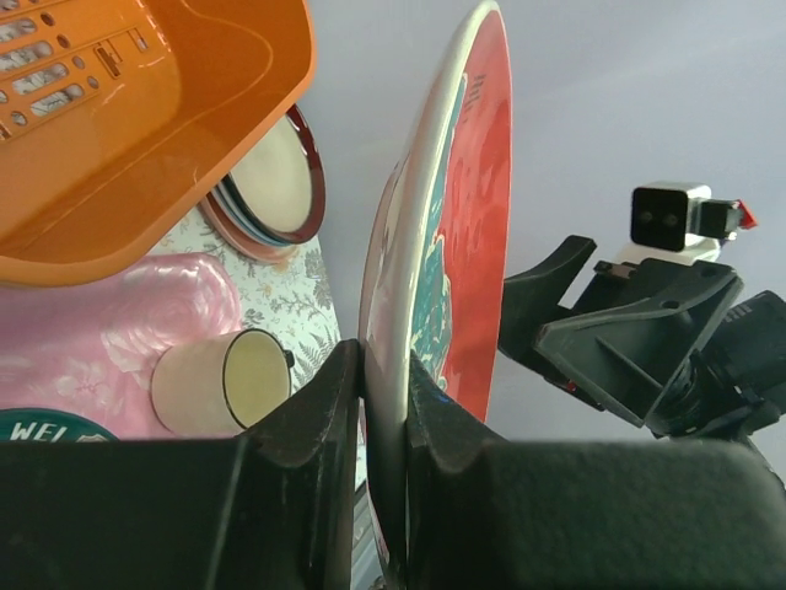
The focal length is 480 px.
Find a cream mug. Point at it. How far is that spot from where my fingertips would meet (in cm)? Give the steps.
Where the fingertips would meet: pixel (379, 357), depth ≈ 14.9 cm
Cream mug: pixel (216, 386), depth ≈ 36.7 cm
Forward = object depth - fingertip depth = 36.7 - 14.9 = 21.8 cm
Right of the fingertips ≈ -12.6 cm
Down from the fingertips ≈ 4.8 cm
Total distance = √(forward² + right² + down²) = √(21.8² + (-12.6)² + 4.8²) = 25.6 cm
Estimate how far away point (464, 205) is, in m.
0.226
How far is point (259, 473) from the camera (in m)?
0.042
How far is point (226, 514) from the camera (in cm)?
3.6
